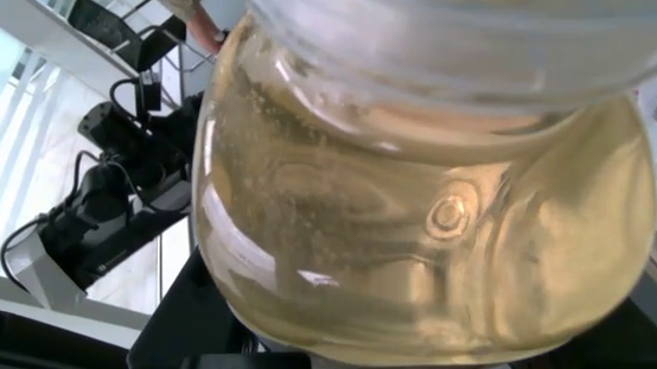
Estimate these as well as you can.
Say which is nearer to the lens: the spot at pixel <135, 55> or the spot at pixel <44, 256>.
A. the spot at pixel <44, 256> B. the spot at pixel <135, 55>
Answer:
A. the spot at pixel <44, 256>
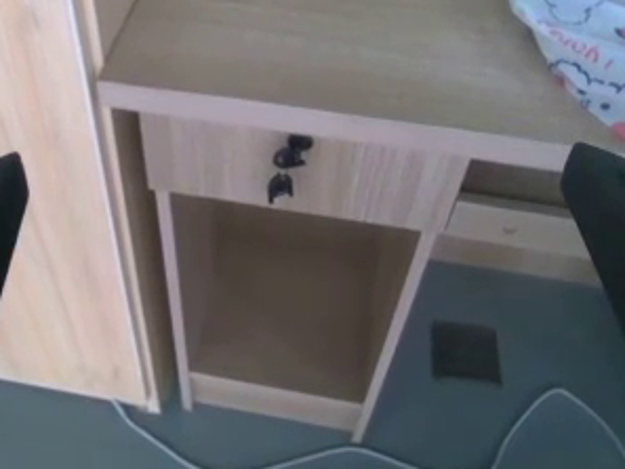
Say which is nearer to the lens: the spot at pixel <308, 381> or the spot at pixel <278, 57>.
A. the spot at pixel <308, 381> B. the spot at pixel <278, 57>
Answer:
B. the spot at pixel <278, 57>
